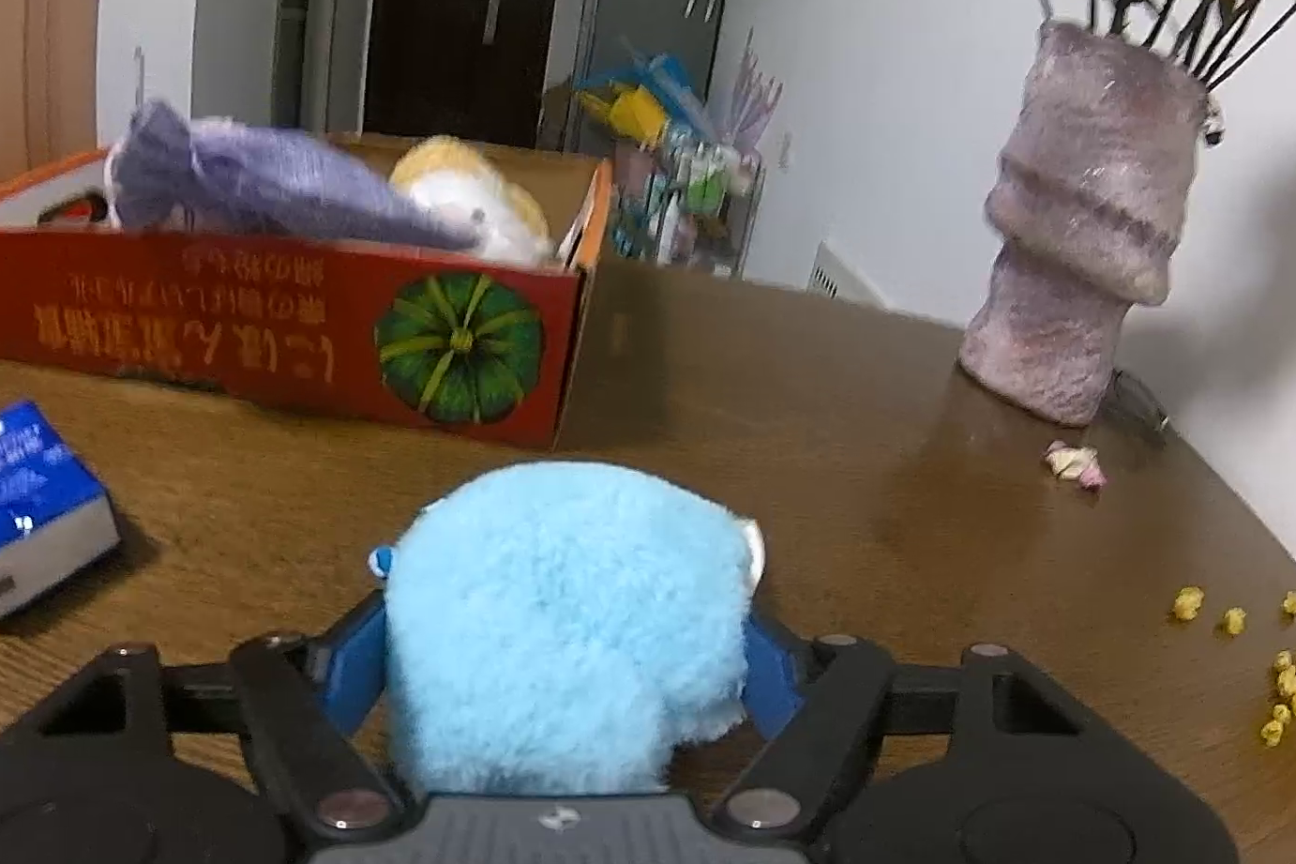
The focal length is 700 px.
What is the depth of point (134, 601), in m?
0.16
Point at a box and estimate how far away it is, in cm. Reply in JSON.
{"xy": [21, 514], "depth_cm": 14.7}
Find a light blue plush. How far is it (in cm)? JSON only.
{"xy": [567, 612], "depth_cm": 11.8}
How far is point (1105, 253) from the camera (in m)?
0.29
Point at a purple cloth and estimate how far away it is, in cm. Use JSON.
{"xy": [213, 175], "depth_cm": 18.7}
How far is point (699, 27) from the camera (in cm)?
241.3
